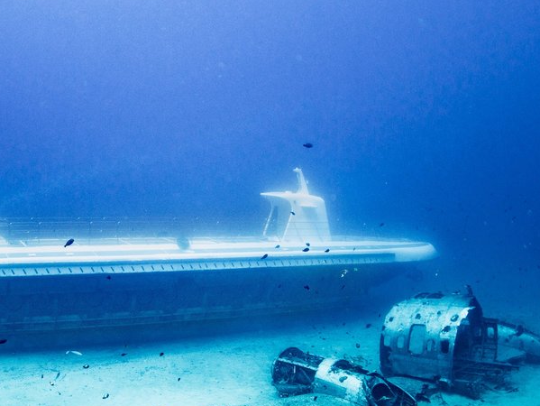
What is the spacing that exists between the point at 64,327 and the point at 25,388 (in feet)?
11.1

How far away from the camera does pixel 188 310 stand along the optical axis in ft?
49.7

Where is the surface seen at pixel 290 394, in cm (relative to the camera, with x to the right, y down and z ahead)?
(42, 427, 1045)

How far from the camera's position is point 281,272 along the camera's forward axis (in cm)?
1683

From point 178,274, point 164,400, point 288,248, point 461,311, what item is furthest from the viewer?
point 288,248

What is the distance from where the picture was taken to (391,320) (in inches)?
492

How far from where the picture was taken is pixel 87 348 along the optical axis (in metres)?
12.9

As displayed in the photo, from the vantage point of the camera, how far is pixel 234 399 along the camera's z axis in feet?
33.1

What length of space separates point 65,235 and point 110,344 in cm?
881

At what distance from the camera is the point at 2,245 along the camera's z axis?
1380cm

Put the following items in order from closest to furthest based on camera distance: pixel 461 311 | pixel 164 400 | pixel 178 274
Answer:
pixel 164 400 < pixel 461 311 < pixel 178 274

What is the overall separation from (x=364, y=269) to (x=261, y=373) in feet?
28.9

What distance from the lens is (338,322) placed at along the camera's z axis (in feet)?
61.3

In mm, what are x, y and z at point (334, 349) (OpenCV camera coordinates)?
(1862, 4586, 14971)

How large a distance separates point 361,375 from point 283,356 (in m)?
2.07

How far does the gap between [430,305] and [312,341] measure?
14.6ft

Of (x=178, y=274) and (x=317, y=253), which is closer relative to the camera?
(x=178, y=274)

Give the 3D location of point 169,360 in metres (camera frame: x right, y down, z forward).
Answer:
(-2.73, 4.36, 12.44)

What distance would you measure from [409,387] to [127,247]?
9265mm

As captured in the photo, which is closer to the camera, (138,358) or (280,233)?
(138,358)

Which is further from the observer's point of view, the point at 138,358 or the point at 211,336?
the point at 211,336

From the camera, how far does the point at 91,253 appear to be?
13728 mm

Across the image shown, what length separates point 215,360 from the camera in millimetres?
12758
